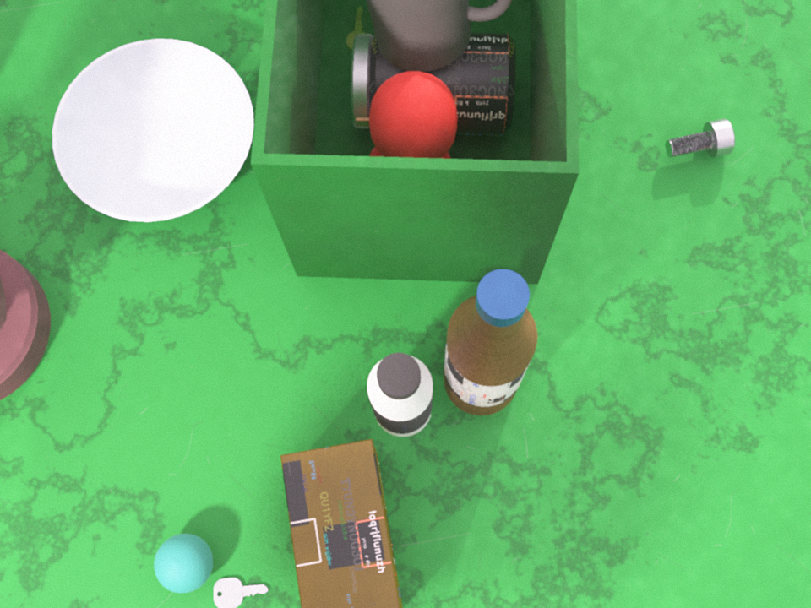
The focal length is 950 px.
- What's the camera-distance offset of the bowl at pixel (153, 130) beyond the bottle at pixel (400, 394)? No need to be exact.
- 19 cm
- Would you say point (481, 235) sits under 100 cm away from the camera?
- yes
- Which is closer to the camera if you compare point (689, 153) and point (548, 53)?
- point (548, 53)
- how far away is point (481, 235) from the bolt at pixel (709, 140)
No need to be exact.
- 25 cm
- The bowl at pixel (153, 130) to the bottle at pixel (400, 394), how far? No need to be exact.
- 36 cm
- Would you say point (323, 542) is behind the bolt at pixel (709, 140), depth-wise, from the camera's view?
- no
